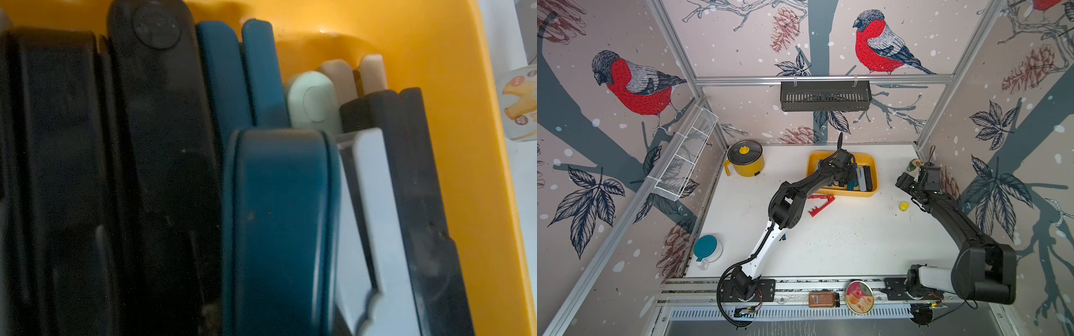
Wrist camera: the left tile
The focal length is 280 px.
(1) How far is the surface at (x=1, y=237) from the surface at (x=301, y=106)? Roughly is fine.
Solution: Roughly 11 cm.
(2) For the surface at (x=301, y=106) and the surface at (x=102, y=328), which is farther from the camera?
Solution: The surface at (x=301, y=106).
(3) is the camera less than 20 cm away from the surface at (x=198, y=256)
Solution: Yes.
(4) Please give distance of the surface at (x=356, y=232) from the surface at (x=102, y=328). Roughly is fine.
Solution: Roughly 8 cm.
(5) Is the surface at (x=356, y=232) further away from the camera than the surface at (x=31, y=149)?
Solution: Yes.
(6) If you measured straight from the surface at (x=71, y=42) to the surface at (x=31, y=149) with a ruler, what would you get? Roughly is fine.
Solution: Roughly 3 cm.
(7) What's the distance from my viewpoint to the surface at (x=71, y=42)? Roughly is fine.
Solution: Roughly 8 cm.
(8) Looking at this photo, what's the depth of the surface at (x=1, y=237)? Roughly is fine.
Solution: Roughly 7 cm.
